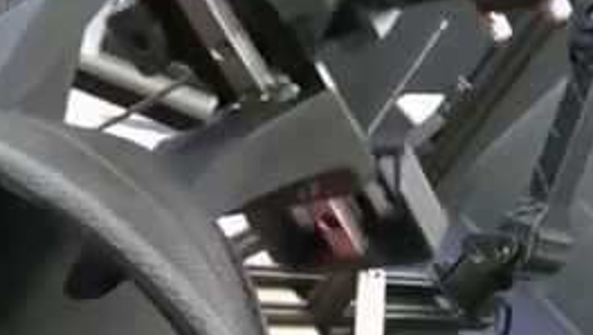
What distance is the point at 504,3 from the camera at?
roughly 0.169 m
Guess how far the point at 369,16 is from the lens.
roughly 0.183 m
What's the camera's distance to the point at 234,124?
roughly 0.175 m
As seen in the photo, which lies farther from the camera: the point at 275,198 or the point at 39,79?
the point at 275,198
